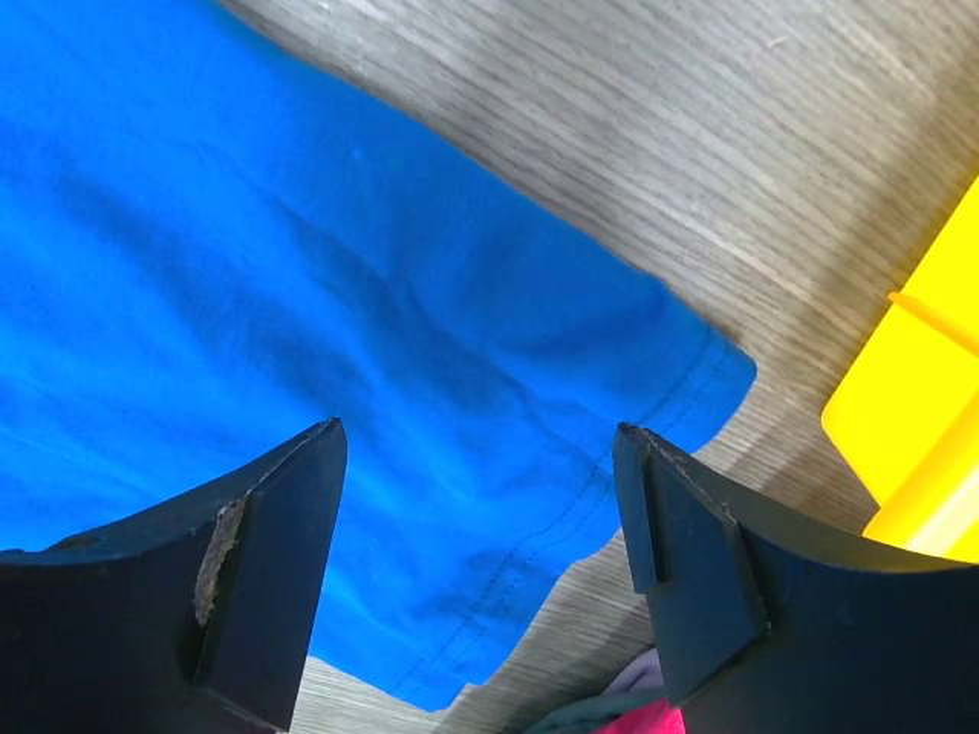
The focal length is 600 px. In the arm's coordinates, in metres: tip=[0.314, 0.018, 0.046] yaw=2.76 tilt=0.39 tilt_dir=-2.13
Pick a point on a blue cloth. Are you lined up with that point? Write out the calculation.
Blue cloth: at (250, 256)
Spot straight below the gripper: (476, 390)
Offset right in the image ≈ -0.055 m
Offset up in the image ≈ 0.041 m
Image right, in the arm's axes = (cos(yaw), sin(yaw)) = (cos(2.76), sin(2.76)) = (-0.928, 0.372)
Image up, in the arm's axes = (-sin(yaw), cos(yaw)) = (-0.372, -0.928)
Move = offset right × image right + offset up × image up = -0.055 × (-0.928, 0.372) + 0.041 × (-0.372, -0.928) = (0.036, -0.059) m
Target = tip + move = (0.314, 0.018) + (0.036, -0.059) = (0.350, -0.041) m
Length of the move = √(0.036² + (-0.059)²) = 0.069 m
Lined up (within 0.02 m)? 0.069 ≥ 0.02, so no
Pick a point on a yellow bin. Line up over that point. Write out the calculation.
Yellow bin: at (903, 413)
Spot straight below the gripper: (476, 390)
Offset right in the image ≈ 0.110 m
Offset up in the image ≈ 0.004 m
Image right, in the arm's axes = (cos(yaw), sin(yaw)) = (cos(2.76), sin(2.76)) = (-0.928, 0.372)
Image up, in the arm's axes = (-sin(yaw), cos(yaw)) = (-0.372, -0.928)
Move = offset right × image right + offset up × image up = 0.110 × (-0.928, 0.372) + 0.004 × (-0.372, -0.928) = (-0.104, 0.037) m
Target = tip + move = (0.314, 0.018) + (-0.104, 0.037) = (0.210, 0.055) m
Length of the move = √((-0.104)² + 0.037²) = 0.110 m
Lined up before the move (within 0.02 m)? 0.110 ≥ 0.02, so no
